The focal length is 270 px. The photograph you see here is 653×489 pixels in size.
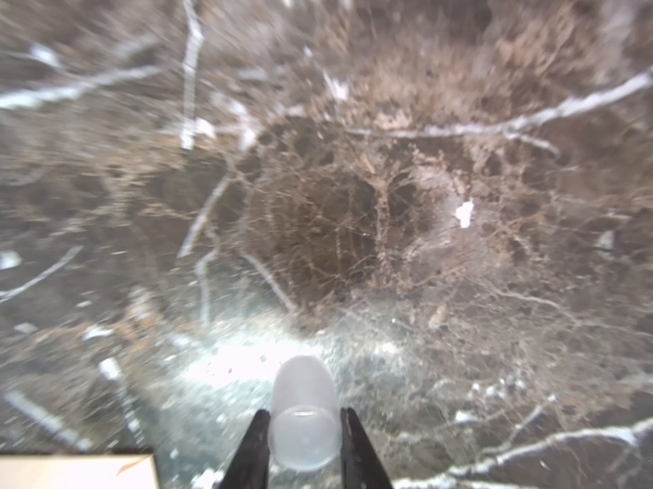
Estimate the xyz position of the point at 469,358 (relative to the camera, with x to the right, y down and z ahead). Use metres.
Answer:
(0.071, 0.054, 0.146)

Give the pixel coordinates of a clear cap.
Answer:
(303, 393)

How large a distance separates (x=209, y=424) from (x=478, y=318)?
0.148 meters

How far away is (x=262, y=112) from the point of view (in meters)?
0.117

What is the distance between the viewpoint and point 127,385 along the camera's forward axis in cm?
13.5

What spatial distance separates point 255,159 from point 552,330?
0.538 ft

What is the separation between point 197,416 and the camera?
14.1 centimetres

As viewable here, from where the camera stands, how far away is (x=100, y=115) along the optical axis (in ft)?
0.365

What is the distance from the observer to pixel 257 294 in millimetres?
131

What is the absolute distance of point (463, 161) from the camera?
127 mm

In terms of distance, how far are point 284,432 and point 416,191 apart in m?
0.104

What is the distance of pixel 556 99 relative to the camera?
0.126 meters

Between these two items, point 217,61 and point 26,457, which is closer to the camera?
point 217,61

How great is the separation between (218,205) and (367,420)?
0.129 m

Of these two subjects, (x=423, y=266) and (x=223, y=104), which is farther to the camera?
(x=423, y=266)

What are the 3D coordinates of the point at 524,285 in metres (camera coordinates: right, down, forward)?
(0.094, 0.018, 0.140)

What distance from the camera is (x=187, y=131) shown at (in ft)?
0.379
